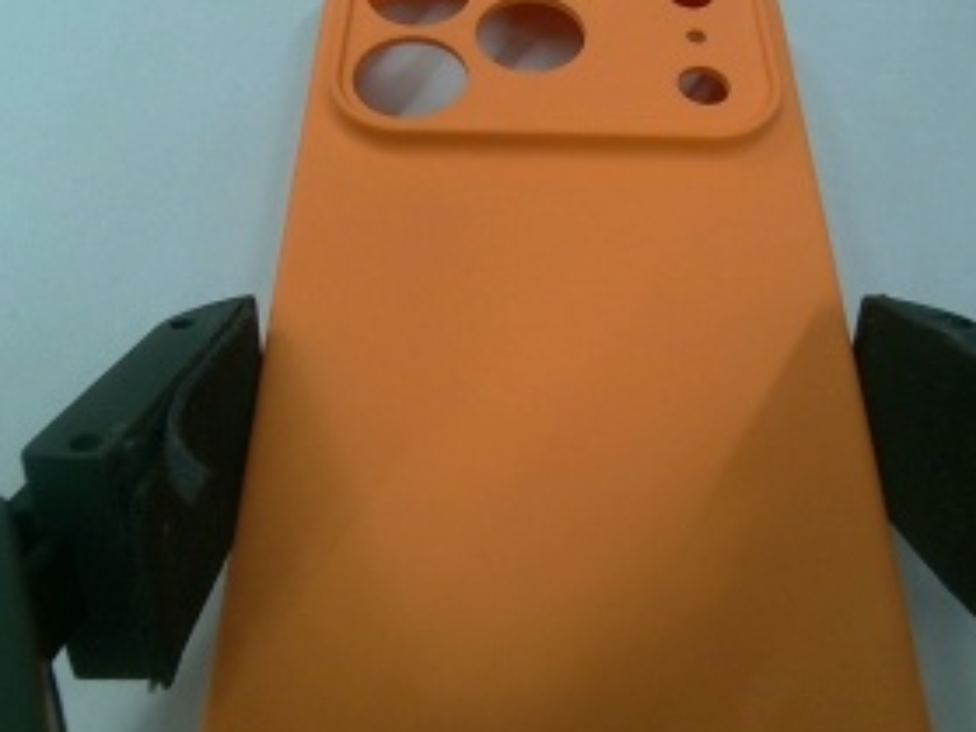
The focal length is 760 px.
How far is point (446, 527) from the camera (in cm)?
7.7
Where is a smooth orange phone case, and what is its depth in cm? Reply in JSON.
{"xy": [561, 562], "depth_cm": 7.5}
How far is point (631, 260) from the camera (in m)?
0.09
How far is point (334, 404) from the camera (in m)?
0.08
